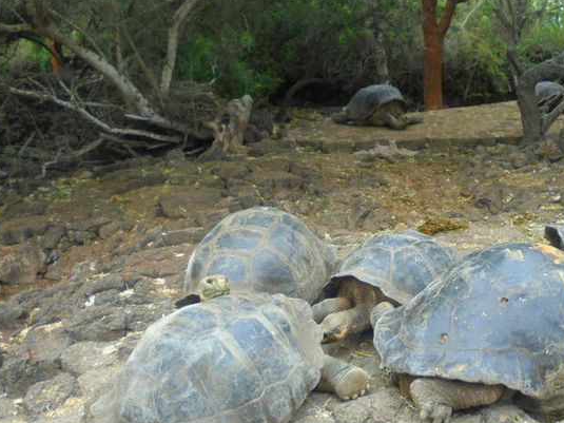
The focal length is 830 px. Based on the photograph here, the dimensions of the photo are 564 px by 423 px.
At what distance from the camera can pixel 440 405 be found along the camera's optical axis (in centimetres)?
339

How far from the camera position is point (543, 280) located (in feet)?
11.5

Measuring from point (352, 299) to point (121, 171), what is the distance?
472cm

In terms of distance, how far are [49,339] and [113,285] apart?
71 cm

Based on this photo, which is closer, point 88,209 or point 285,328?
point 285,328

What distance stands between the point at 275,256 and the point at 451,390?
5.03 ft

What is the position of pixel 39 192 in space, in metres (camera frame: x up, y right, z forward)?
(0.19, -2.39, 8.54)

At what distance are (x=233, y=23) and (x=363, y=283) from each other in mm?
7567

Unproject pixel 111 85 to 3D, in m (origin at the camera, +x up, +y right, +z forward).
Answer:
(1.42, -1.92, 9.65)

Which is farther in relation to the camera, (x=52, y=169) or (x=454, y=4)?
(x=454, y=4)

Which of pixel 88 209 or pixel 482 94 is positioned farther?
pixel 482 94

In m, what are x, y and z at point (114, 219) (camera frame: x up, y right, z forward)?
(-0.07, -1.41, 7.20)

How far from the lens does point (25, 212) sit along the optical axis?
783 centimetres

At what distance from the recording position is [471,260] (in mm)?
3746

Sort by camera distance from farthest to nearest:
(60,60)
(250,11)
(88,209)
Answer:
1. (250,11)
2. (60,60)
3. (88,209)

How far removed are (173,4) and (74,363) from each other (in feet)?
20.2

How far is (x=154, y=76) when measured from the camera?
9.55m

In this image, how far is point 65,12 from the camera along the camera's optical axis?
848 centimetres

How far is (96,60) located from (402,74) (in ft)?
24.6

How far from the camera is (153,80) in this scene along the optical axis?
927 centimetres

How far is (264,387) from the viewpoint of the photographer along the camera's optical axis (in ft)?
11.1

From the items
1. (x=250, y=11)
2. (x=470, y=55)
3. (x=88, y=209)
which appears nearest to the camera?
(x=88, y=209)

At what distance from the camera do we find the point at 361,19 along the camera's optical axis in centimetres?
1271
